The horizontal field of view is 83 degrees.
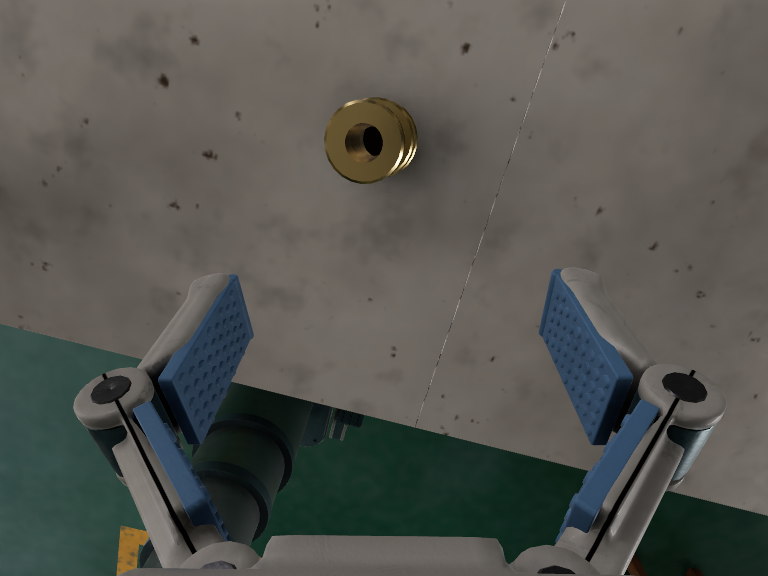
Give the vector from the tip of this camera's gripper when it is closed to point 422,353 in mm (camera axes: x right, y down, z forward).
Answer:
(37, 62, 309)

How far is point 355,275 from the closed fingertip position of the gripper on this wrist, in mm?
286

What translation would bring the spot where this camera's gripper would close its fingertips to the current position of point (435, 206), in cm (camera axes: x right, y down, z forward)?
(4.4, -8.0, 25.9)

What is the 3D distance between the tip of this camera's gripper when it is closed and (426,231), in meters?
0.275

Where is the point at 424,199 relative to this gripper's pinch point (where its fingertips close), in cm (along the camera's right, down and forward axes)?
(3.4, -8.6, 25.7)

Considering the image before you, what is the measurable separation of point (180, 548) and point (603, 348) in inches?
3.68

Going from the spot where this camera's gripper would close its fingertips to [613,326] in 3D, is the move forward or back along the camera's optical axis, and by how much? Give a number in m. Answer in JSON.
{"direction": "back", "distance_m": 0.032}

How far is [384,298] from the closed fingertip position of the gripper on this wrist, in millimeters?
290

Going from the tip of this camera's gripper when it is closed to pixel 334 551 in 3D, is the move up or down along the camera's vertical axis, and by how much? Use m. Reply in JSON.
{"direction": "down", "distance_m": 0.030}

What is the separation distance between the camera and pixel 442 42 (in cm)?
35.1

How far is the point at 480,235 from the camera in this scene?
1.320 ft

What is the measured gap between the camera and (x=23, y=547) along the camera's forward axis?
1678 millimetres

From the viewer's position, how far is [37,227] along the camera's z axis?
0.415 metres

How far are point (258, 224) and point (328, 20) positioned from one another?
0.182m

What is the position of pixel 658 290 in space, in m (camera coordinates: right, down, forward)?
(0.262, 0.002, 0.414)

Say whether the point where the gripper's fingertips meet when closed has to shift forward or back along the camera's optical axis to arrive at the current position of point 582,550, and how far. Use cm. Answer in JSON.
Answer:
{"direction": "back", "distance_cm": 6.5}

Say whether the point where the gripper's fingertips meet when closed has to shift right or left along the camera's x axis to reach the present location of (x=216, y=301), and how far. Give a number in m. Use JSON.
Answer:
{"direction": "left", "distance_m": 0.050}

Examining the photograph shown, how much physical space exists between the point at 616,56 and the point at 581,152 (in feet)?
0.250

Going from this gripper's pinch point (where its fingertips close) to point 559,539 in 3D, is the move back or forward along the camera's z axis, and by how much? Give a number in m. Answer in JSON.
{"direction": "back", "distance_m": 0.063}

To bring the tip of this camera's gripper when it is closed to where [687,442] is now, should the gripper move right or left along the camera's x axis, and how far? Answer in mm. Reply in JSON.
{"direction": "right", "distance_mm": 57}
